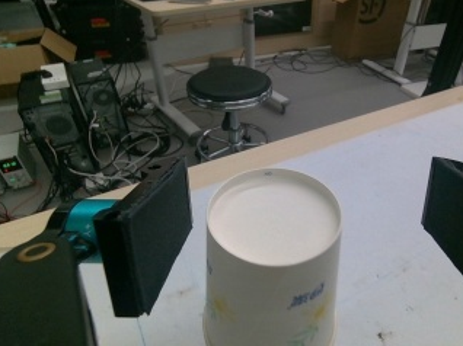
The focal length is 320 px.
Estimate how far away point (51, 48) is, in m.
1.906
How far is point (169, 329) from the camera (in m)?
0.259
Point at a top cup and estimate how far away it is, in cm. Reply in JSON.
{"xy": [274, 259], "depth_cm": 10.6}
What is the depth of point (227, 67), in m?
1.287
